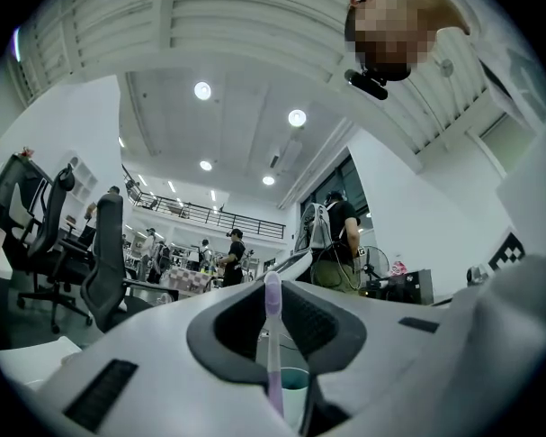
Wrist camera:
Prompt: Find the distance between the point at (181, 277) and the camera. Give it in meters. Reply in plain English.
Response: Roughly 1.56 m from the viewpoint.

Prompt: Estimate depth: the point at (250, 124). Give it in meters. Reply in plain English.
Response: Close to 4.53 m.

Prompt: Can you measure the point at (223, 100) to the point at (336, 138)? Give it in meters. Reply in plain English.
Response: Straight line: 4.10 m.

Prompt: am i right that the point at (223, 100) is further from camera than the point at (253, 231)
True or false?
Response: False

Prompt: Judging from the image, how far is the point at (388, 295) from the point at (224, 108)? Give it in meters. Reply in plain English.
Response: About 6.39 m, straight-line.

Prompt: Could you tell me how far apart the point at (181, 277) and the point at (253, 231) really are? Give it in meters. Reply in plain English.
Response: Around 5.15 m.

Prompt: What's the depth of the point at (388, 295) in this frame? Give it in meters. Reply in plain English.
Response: Roughly 1.26 m.

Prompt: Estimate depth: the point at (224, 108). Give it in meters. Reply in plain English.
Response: About 3.93 m.

